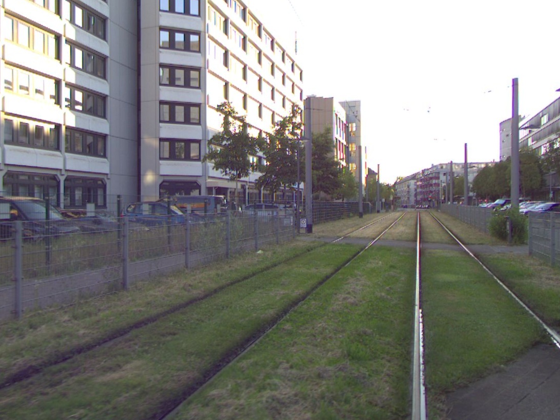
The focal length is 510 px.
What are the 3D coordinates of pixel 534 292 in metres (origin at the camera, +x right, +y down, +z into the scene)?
(3.96, 1.25, 8.91)

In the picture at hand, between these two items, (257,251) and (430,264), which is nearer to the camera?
(430,264)

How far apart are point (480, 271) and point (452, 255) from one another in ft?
11.0

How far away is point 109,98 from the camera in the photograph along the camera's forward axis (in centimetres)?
4102

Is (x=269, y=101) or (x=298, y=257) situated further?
(x=269, y=101)

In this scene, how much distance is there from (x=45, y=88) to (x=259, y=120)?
30.9 metres

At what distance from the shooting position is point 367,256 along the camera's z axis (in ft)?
44.7

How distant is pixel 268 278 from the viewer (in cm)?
995

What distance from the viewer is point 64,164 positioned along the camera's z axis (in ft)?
116

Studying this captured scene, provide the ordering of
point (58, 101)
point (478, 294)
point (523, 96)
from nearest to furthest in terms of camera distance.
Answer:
point (478, 294), point (523, 96), point (58, 101)

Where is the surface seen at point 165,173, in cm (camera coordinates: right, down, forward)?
(-1005, -301, 4363)

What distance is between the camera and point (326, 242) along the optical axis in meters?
19.1

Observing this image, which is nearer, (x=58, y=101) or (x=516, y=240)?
(x=516, y=240)

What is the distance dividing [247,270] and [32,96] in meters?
28.3

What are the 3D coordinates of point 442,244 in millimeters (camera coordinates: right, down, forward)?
(5548, 1125, 19009)

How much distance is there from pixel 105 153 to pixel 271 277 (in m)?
34.7

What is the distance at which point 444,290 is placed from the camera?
8.85 metres

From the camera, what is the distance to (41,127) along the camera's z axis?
33.6m

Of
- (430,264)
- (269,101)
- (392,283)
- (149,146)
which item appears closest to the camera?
(392,283)

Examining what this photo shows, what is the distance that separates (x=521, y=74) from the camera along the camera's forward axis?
23573 mm

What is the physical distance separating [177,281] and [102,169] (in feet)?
109

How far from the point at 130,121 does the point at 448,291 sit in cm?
4015

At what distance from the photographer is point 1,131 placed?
29.3 metres
